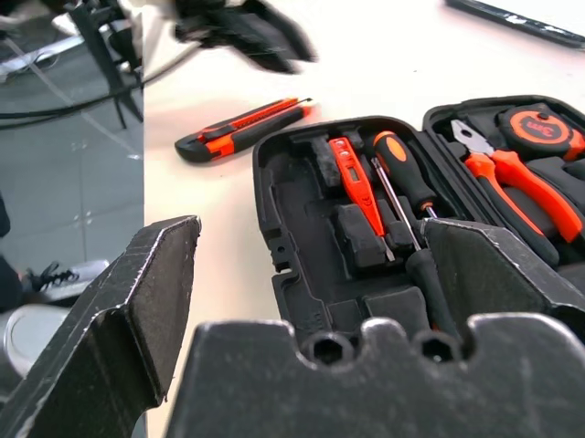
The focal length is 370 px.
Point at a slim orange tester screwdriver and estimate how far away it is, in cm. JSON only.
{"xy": [357, 182], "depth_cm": 26.5}
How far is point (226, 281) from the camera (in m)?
0.238
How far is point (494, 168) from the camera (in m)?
0.268
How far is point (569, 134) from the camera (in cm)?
28.6
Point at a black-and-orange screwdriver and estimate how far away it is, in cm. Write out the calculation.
Location: (403, 178)
Opposite edges: (395, 183), (419, 167)
Size in the image = √((419 − 395)² + (183 − 167)²) = 29 px
True size ≈ 2.2 cm
Distance = focal length × true size / size in the image = 370 × 2.2 / 29 = 28.1 cm
